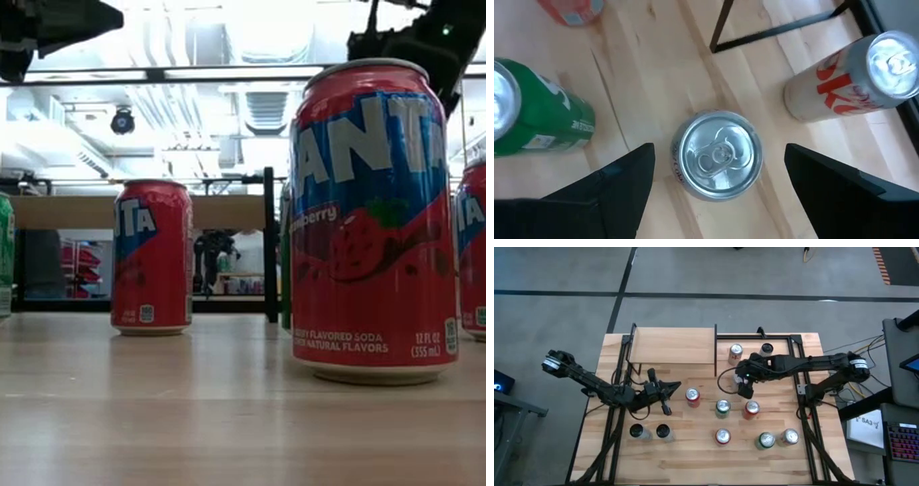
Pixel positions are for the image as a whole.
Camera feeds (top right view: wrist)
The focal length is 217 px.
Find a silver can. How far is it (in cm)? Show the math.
Pixel: (716, 156)
Endpoints: (671, 157), (762, 153)
Size in the image = √((762 − 671)² + (157 − 153)²) = 91 px
Actual size ≈ 5.8 cm
Depth = focal length × actual size / size in the image = 217 × 5.8 / 91 = 13.8 cm
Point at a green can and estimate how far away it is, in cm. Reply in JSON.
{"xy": [534, 113], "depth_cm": 13.1}
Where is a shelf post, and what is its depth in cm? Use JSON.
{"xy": [785, 30], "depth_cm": 29.3}
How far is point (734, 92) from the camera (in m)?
0.271
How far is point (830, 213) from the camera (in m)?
0.075
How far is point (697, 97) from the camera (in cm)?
26.3
